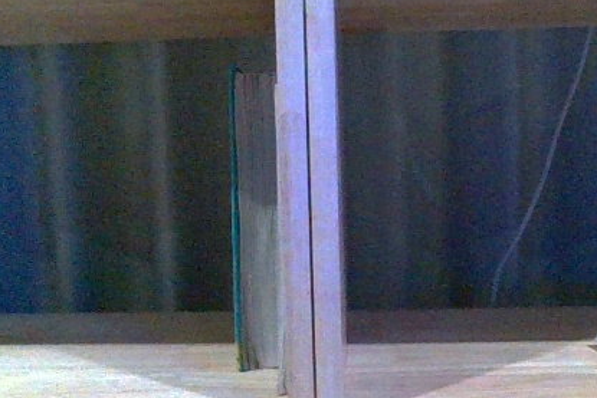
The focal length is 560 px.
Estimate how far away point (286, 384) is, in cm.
38.9
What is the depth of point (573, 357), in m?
0.526
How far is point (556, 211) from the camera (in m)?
0.839
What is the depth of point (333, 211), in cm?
37.2
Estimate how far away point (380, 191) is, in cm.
74.6
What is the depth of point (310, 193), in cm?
36.6
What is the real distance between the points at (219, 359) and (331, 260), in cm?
17.6
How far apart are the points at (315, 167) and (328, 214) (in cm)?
3.3
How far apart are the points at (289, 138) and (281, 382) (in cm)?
17.6
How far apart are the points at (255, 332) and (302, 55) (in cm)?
24.0
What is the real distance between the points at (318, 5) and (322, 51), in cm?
3.1
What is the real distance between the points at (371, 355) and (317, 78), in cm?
25.1
